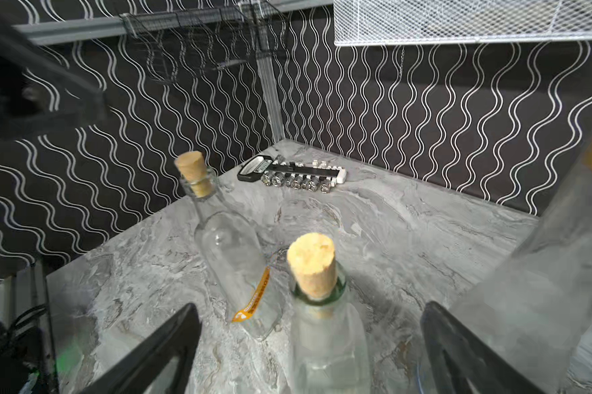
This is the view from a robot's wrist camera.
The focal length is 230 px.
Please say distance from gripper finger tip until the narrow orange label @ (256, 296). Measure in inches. roughly 8.7 in
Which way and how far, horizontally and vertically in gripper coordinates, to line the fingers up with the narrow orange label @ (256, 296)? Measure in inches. left: 2.9 in, down: 6.1 in
